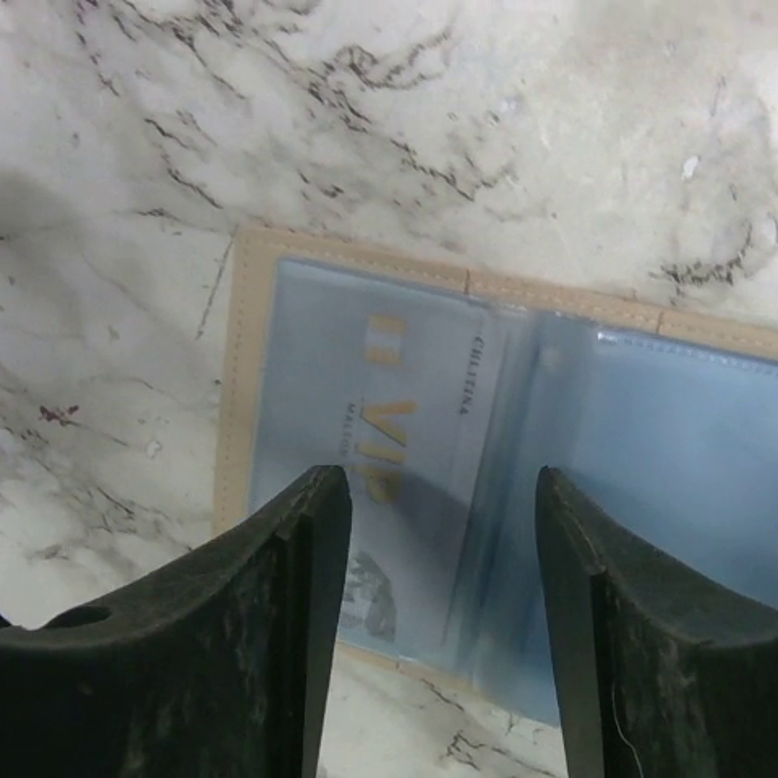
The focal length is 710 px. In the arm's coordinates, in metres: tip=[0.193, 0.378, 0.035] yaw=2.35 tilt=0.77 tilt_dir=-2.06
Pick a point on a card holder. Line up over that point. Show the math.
Card holder: at (443, 389)
Going straight down, the gripper lands at: (462, 463)
Error right in the image ~ -0.004 m
Error up in the image ~ 0.017 m
Image right, in the arm's axes = (cos(yaw), sin(yaw)) = (cos(2.35), sin(2.35)) = (-0.703, 0.711)
Image up, in the arm's axes = (-sin(yaw), cos(yaw)) = (-0.711, -0.703)
Move = error right * image right + error up * image up = -0.004 * (-0.703, 0.711) + 0.017 * (-0.711, -0.703) = (-0.009, -0.015) m
Target = tip + move = (0.193, 0.378) + (-0.009, -0.015) = (0.184, 0.363) m
Distance to move = sqrt((-0.009)**2 + (-0.015)**2) = 0.017 m
Lined up before moving (within 0.02 m)? 0.017 < 0.02, so yes
